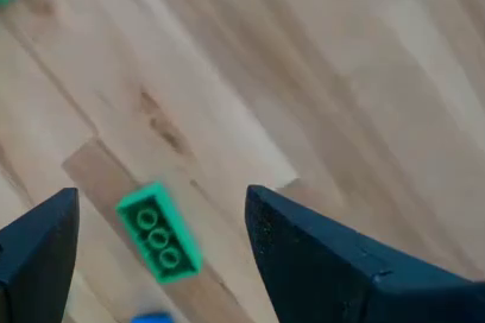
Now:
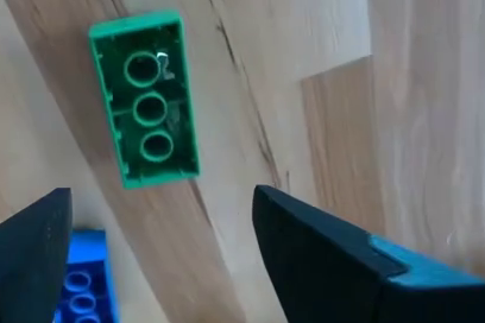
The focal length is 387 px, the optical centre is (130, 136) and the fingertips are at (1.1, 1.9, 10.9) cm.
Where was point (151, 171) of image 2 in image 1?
[174, 272]
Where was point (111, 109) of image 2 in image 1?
[139, 241]
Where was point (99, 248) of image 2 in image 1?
out of view
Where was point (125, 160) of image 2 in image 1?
[156, 268]
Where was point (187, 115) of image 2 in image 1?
[178, 238]
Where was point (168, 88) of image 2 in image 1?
[164, 225]
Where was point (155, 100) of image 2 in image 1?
[160, 233]
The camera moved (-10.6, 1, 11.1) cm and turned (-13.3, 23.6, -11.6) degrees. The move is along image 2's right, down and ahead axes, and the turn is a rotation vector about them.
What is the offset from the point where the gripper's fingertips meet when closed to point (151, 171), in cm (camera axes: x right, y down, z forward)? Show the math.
Same point in image 1: (174, 272)
Lens distortion: small
Without the rotation = (174, 272) rotated by (13.3, -23.6, 11.6) degrees = (-7, 170)
Parallax in x = -7 - 151 = -158 px
Pixels from centre = -7 - 130 = -137 px
Depth = (focal length × move right - pixels from centre × move ahead) / parallax = (387 × (-10.6) - (-137) × 11.1) / (-158) = (-4102.2 - (-1520.7)) / (-158) = -2581.5 / (-158) = 16.3 cm
Right of the camera = (x - centre x) × depth / focal length = (151 - 130) × 16.3 / 387 = 0.9 cm
Down from the camera = (y - centre y) × depth / focal length = (171 - 136) × 16.3 / 387 = 1.5 cm
Offset = (right, down, depth) - fingertips = (0.9, 1.5, 16.3) - (1.1, 1.9, 10.9) = (-0.2, -0.4, 5.4) cm
Between the fingers? no
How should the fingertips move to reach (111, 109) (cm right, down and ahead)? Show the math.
Same point in image 1: (139, 241)
Lens distortion: small
Without the rotation = (139, 241) rotated by (13.3, -23.6, 11.6) degrees = (-39, 136)
Parallax in x = -39 - 111 = -150 px
Pixels from centre = -39 - 130 = -169 px
Depth = (focal length × move right - pixels from centre × move ahead) / parallax = (387 × (-10.6) - (-169) × 11.1) / (-150) = (-4102.2 - (-1875.9)) / (-150) = -2226.3 / (-150) = 14.8 cm
Right of the camera = (x - centre x) × depth / focal length = (111 - 130) × 14.8 / 387 = -0.7 cm
Down from the camera = (y - centre y) × depth / focal length = (109 - 136) × 14.8 / 387 = -1.0 cm
Offset = (right, down, depth) - fingertips = (-0.7, -1.0, 14.8) - (1.1, 1.9, 10.9) = (-1.8, -2.9, 3.9) cm
Between the fingers? no
